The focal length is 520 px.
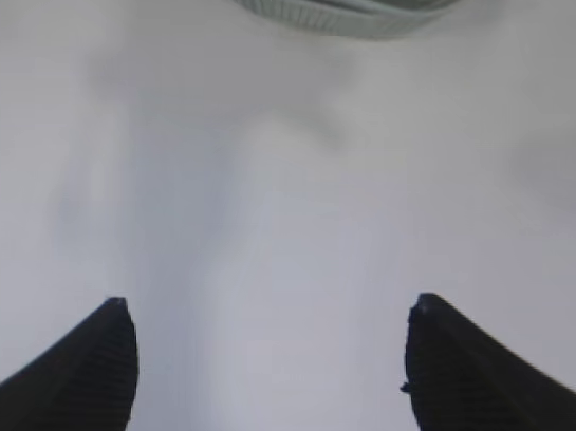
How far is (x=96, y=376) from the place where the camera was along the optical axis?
9.5 cm

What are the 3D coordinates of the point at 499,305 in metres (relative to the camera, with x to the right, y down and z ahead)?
(0.139, 0.059, 0.349)

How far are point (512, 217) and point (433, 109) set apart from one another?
88 millimetres

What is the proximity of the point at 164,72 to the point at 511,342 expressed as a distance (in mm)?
288

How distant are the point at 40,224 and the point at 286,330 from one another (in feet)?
0.567

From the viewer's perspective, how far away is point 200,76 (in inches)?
13.18

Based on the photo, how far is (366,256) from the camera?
13.53 inches

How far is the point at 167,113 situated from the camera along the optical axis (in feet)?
1.096

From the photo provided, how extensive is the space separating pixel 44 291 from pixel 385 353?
0.224m

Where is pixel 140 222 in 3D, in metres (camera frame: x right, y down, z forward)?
(-0.096, 0.004, 0.334)

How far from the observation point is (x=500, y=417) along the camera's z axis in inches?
3.07

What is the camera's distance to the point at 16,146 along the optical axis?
32.9 centimetres

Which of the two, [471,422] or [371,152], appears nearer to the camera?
[471,422]

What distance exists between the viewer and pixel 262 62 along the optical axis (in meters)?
0.337

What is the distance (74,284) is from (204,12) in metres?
0.195

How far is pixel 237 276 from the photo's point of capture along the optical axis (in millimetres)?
339

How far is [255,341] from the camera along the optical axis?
341 mm

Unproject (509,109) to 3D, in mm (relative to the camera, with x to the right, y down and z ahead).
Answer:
(146, -70, 346)

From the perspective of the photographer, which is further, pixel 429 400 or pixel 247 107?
pixel 247 107

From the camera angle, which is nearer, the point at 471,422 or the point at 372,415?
the point at 471,422

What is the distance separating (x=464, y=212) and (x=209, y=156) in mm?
172
